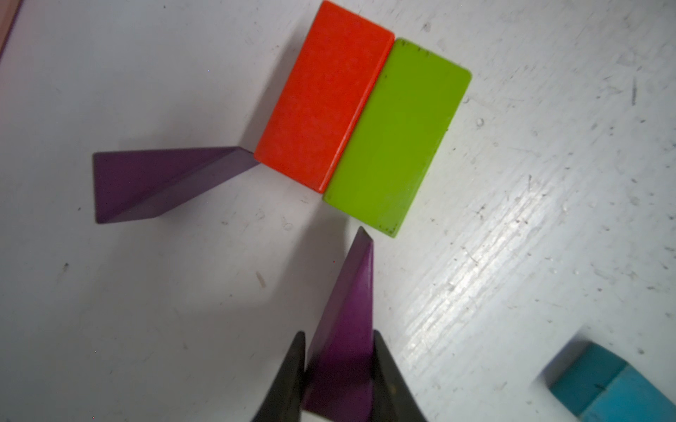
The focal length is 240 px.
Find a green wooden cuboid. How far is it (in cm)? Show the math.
Pixel: (395, 134)
Endpoints: (359, 119), (434, 155)
Span in the image = sqrt((434 - 359)^2 + (155 - 119)^2) = 83 px
True span: about 2.9 cm
Distance from the camera = focal length * true span / span in the image = 240 * 2.9 / 83 = 8.4 cm
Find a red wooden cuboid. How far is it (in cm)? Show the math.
Pixel: (321, 99)
Endpoints: (287, 79), (360, 114)
Span in the image = sqrt((360 - 287)^2 + (114 - 79)^2) = 81 px
True span: about 2.9 cm
Distance from the camera = focal length * true span / span in the image = 240 * 2.9 / 81 = 8.6 cm
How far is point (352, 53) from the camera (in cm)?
8.4
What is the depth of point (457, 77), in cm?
8.2
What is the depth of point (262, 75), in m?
0.115
